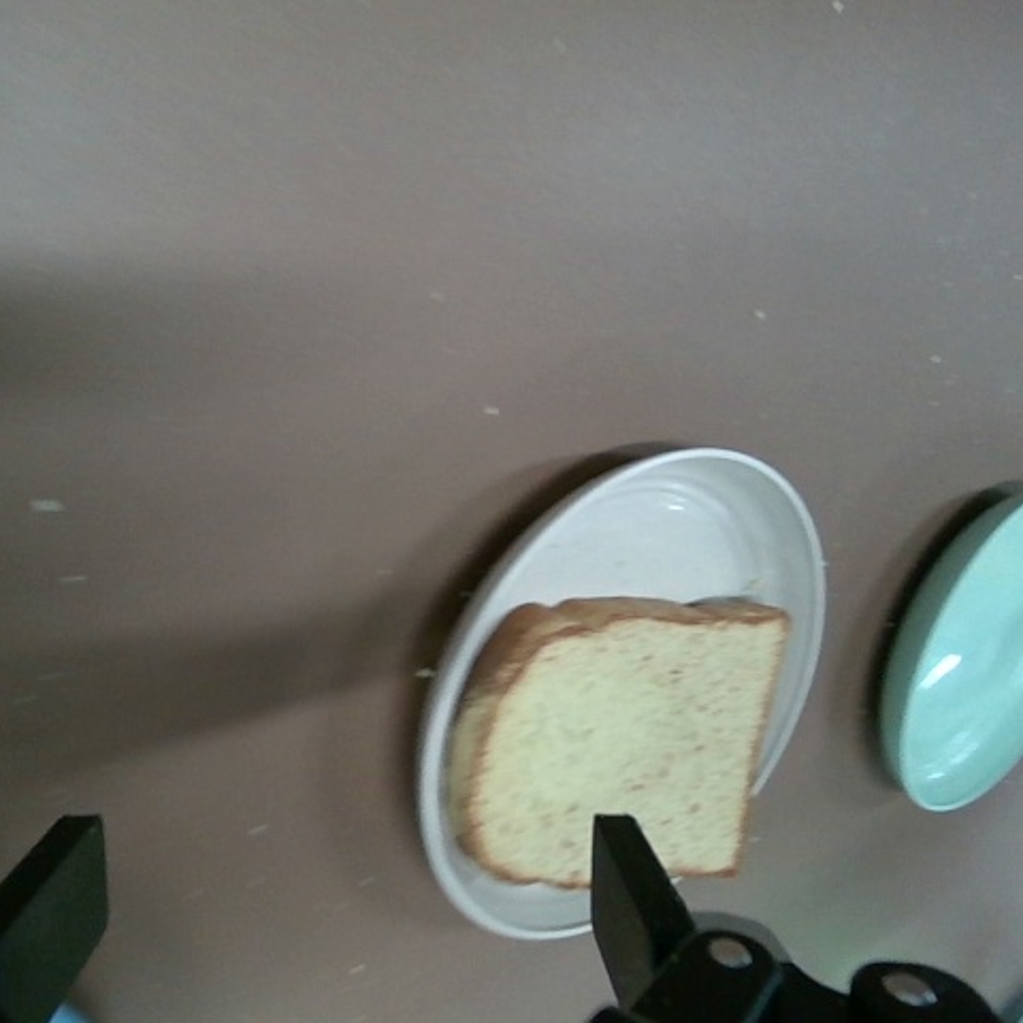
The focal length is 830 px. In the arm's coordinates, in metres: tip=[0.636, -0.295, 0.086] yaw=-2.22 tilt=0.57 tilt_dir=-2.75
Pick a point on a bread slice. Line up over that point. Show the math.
Bread slice: at (612, 704)
Spot straight below the gripper: (213, 639)
Offset right in the picture: about 0.138 m
Offset up in the picture: about -0.057 m
Picture right, in the arm's axes = (cos(yaw), sin(yaw)) = (cos(-2.22), sin(-2.22)) = (-0.605, -0.797)
Picture up, in the arm's axes = (-sin(yaw), cos(yaw)) = (0.797, -0.605)
Move = offset right * picture right + offset up * picture up = 0.138 * (-0.605, -0.797) + (-0.057) * (0.797, -0.605) = (-0.129, -0.076) m
Target = tip + move = (0.636, -0.295) + (-0.129, -0.076) = (0.507, -0.371) m
Distance to move = sqrt((-0.129)^2 + (-0.076)^2) = 0.150 m
Lined up before the move (within 0.02 m)? 0.150 >= 0.02, so no
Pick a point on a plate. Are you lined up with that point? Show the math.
Plate: at (697, 523)
Spot straight below the gripper: (213, 639)
Offset right in the picture: about 0.189 m
Offset up in the picture: about -0.001 m
Picture right, in the arm's axes = (cos(yaw), sin(yaw)) = (cos(-2.22), sin(-2.22)) = (-0.605, -0.797)
Picture up, in the arm's axes = (-sin(yaw), cos(yaw)) = (0.797, -0.605)
Move = offset right * picture right + offset up * picture up = 0.189 * (-0.605, -0.797) + (-0.001) * (0.797, -0.605) = (-0.115, -0.150) m
Target = tip + move = (0.636, -0.295) + (-0.115, -0.150) = (0.521, -0.445) m
Distance to move = sqrt((-0.115)^2 + (-0.150)^2) = 0.189 m
Lined up (within 0.02 m)? 0.189 >= 0.02, so no
